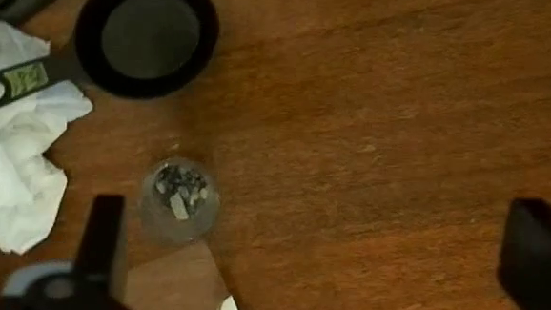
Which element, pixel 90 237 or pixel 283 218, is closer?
pixel 90 237

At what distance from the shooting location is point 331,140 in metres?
0.493

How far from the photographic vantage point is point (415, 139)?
0.500 meters

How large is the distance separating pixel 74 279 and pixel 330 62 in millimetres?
384

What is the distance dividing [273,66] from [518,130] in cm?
17.4

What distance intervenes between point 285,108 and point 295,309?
0.476ft

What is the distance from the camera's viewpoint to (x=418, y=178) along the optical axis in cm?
50.5

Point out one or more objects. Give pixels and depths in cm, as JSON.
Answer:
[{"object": "black bowl", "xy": [148, 33], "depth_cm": 46.2}]

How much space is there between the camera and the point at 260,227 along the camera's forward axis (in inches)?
19.55

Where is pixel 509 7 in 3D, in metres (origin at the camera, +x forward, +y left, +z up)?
(0.493, -0.154, 0.099)

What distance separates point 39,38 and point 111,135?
8.2 centimetres

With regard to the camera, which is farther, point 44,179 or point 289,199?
point 289,199

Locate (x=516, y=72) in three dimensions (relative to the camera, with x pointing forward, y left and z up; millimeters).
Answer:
(500, -160, 56)

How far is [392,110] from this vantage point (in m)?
0.495

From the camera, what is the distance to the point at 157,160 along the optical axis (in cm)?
48.0

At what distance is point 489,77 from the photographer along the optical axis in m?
0.499

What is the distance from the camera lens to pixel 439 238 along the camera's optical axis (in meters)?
0.513

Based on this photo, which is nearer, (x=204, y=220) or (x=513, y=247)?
(x=513, y=247)
